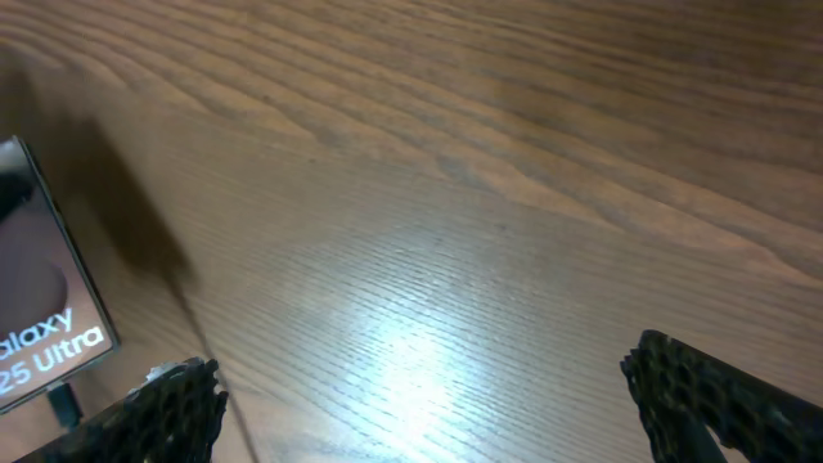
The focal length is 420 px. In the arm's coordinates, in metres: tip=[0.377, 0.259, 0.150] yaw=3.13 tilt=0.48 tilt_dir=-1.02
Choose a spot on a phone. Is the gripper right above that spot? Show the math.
Phone: at (58, 336)
Going straight down, the gripper lands at: (479, 283)
Error right in the image: about -0.250 m
Error up in the image: about -0.036 m
Image right, in the arm's axes = (cos(yaw), sin(yaw)) = (cos(3.13), sin(3.13)) = (-1.000, 0.012)
Image up, in the arm's axes = (-sin(yaw), cos(yaw)) = (-0.012, -1.000)
Move = error right * image right + error up * image up = -0.250 * (-1.000, 0.012) + (-0.036) * (-0.012, -1.000) = (0.250, 0.033) m
Target = tip + move = (0.377, 0.259) + (0.250, 0.033) = (0.627, 0.292) m
Distance to move = sqrt(0.250^2 + 0.033^2) = 0.252 m
Lined up (within 0.02 m)? 0.252 >= 0.02, so no
